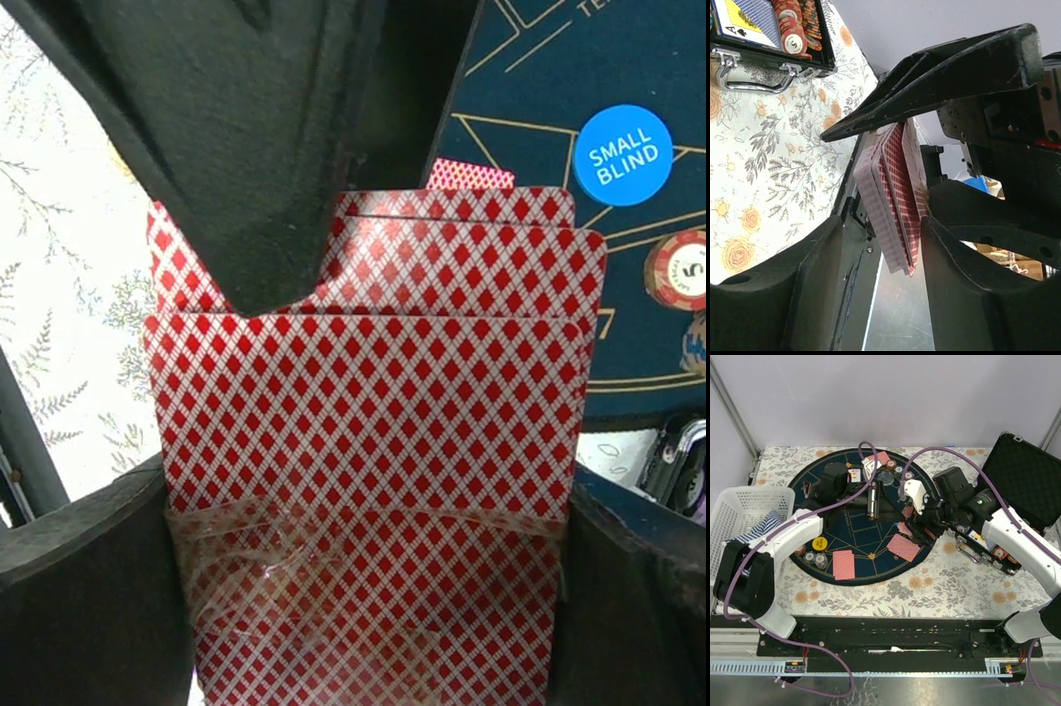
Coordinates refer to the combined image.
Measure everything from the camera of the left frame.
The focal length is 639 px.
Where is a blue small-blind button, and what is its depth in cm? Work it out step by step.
Location: (624, 153)
Edges: (572, 155), (674, 155)
Apparent span = 674 - 572 = 102 px
Real span ≈ 5.2 cm
Depth = focal length * real span / apparent span = 639 * 5.2 / 102 = 32.6 cm
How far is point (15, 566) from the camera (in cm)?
6.9
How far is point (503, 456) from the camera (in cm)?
9.7
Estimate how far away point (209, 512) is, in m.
0.103
